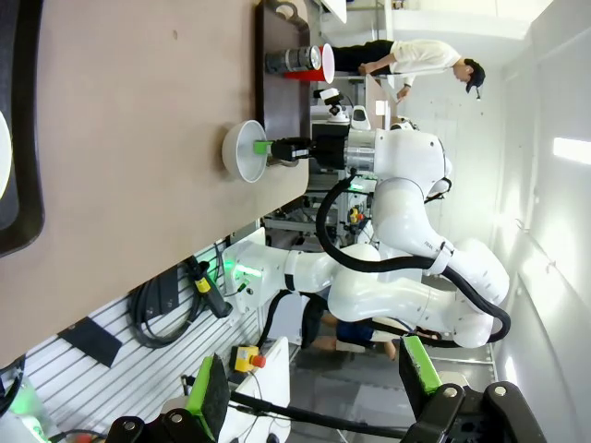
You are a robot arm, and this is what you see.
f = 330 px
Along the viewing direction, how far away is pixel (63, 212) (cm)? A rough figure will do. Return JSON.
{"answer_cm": 33}

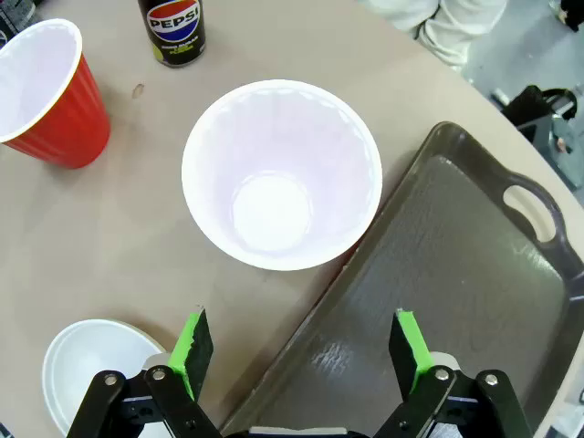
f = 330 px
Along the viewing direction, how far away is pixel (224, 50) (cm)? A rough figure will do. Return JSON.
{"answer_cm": 27}

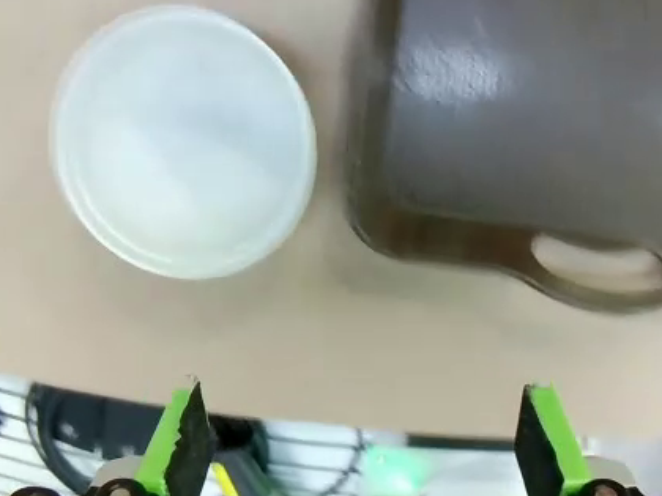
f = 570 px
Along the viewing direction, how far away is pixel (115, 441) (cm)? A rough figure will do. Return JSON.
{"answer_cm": 49}

